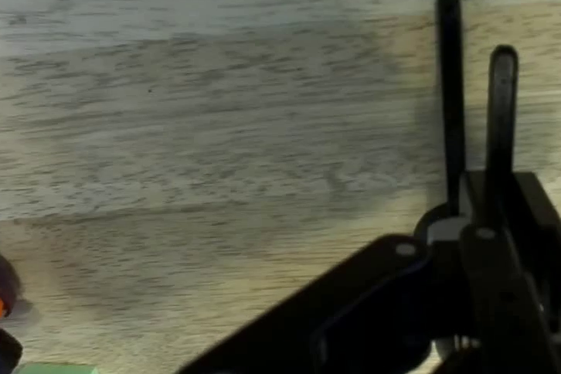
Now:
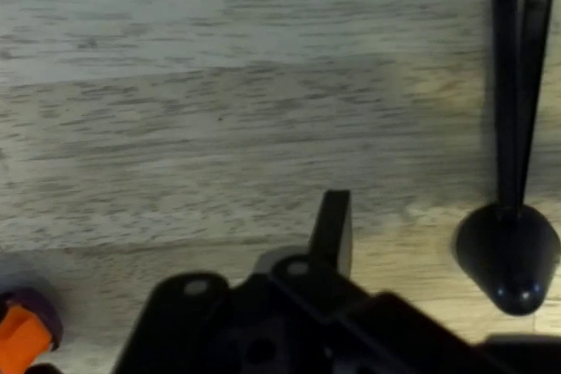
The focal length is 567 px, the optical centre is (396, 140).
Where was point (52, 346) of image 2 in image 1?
[4, 313]
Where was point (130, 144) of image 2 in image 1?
[67, 116]
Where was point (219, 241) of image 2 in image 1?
[159, 209]
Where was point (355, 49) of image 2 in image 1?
[272, 20]
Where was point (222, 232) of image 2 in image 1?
[162, 200]
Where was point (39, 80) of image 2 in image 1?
out of view
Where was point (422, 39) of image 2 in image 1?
[336, 8]
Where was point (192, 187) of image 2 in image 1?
[129, 157]
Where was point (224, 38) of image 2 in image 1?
[147, 11]
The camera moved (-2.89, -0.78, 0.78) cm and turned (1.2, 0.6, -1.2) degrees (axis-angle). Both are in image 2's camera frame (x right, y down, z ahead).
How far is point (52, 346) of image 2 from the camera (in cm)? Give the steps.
Same point in image 1: (4, 313)
Lens distortion: small
Corrected for the turn = (4, 313) rotated by (-1.2, -0.6, 1.2) degrees = (-11, 319)
Parallax in x = -11 - 52 = -63 px
Pixels from centre = -11 - 396 = -407 px
Depth = (focal length * move right - pixels from centre * move ahead) / parallax = (567 * (-2.89) - (-407) * 0.78) / (-63) = (-1638.63 - (-317.46)) / (-63) = -1321.17 / (-63) = 21.0 cm
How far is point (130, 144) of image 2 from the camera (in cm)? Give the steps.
Same point in image 1: (67, 116)
Lens distortion: small
Corrected for the turn = (67, 116) rotated by (-1.2, -0.6, 1.2) degrees = (60, 121)
Parallax in x = 60 - 130 = -70 px
Pixels from centre = 60 - 396 = -336 px
Depth = (focal length * move right - pixels from centre * move ahead) / parallax = (567 * (-2.89) - (-336) * 0.78) / (-70) = (-1638.63 - (-262.08)) / (-70) = -1376.55 / (-70) = 19.7 cm
